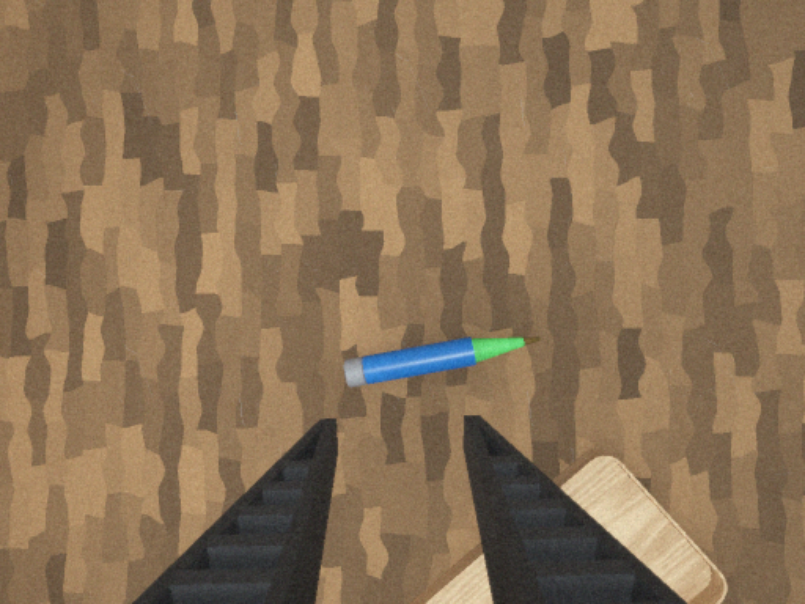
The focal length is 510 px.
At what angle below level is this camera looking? 85°
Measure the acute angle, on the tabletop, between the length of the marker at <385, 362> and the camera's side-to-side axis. 11°
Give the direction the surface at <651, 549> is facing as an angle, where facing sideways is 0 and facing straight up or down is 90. 90°
